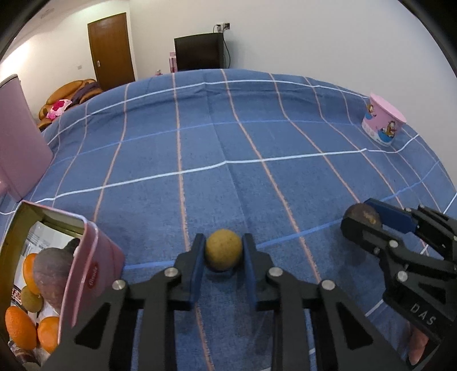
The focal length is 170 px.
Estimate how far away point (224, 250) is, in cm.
10.4
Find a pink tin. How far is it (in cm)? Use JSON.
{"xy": [94, 265], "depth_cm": 7.9}
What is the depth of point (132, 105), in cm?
23.7
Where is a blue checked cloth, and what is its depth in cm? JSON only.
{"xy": [228, 143], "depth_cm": 20.7}
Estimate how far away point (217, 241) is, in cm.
10.7
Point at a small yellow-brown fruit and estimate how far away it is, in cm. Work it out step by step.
Position in the image: (223, 253)
Endpoints: (223, 228), (223, 271)
Span in the image = 271 - 228 = 43 px
True span ≈ 2.8 cm
Distance from the camera = focal length × true span / span in the image = 170 × 2.8 / 43 = 11.1 cm
